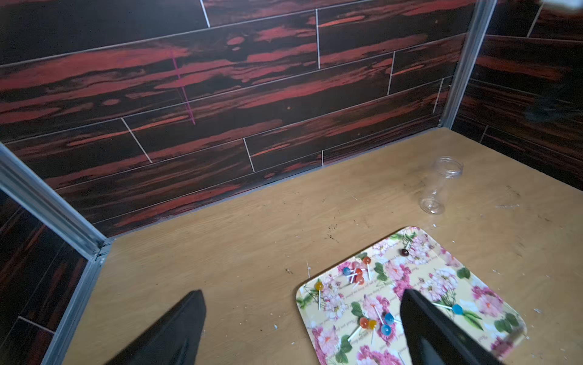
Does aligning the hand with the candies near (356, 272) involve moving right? yep
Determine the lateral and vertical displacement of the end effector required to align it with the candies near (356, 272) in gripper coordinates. The gripper should go 10.8 cm right and 22.6 cm down.
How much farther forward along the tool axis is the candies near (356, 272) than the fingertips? Around 21.3 cm forward.
